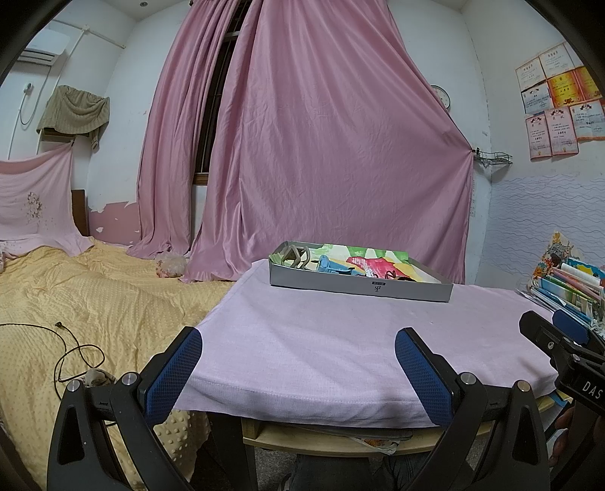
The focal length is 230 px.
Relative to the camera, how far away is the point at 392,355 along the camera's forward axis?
0.724 feet

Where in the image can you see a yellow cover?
(76,302)

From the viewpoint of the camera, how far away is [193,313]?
746 mm

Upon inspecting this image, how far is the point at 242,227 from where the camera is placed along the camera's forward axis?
1.120 metres

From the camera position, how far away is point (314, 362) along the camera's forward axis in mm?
203

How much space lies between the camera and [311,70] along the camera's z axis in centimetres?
104.3

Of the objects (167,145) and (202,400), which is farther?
(167,145)

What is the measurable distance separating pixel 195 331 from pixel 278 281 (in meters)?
0.285

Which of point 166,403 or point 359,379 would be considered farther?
point 359,379

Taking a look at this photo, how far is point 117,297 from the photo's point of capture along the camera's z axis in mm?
711

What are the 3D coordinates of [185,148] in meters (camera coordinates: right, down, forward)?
(-0.728, -0.735, 1.225)

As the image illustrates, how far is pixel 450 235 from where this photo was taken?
3.839 ft

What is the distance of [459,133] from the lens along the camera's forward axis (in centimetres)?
100.0

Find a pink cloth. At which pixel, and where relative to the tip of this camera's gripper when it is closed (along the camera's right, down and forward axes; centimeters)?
(340, 340), offset (4.6, 5.1, 11.5)

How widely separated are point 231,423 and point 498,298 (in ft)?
2.023

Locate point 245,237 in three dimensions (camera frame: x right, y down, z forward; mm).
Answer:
(-264, -129, 1114)

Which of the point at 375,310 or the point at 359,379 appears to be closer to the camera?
the point at 359,379

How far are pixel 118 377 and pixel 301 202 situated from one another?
108.9cm

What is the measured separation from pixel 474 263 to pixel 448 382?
5.549 ft
